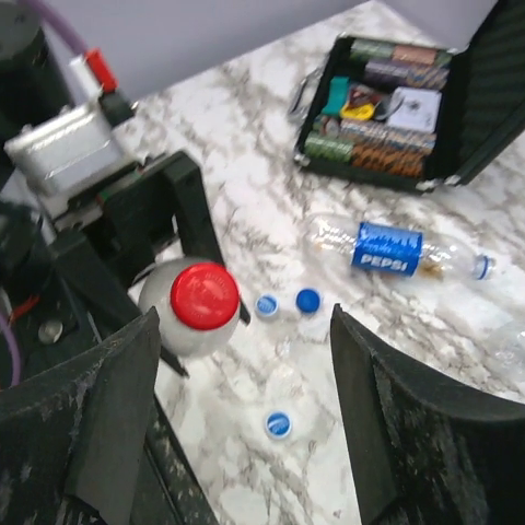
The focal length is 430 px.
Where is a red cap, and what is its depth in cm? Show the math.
Pixel: (205, 295)
Opposite edges: (171, 296), (238, 296)
Apparent span = 238 - 171 = 67 px
Real span ~ 3.1 cm
Distance from the camera = focal length * real span / apparent span = 430 * 3.1 / 67 = 19.9 cm
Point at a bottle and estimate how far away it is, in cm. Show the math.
Pixel: (336, 240)
Opposite edges: (303, 235), (493, 264)
Apparent span = sqrt((493 - 303)**2 + (264 - 235)**2) = 192 px
Real span ~ 23.9 cm
Distance from the camera = focal length * real span / apparent span = 430 * 23.9 / 192 = 53.5 cm
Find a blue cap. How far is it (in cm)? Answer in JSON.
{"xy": [277, 426], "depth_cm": 46.6}
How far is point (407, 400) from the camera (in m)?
0.07
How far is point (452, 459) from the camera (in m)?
0.05
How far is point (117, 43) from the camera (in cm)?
68.9
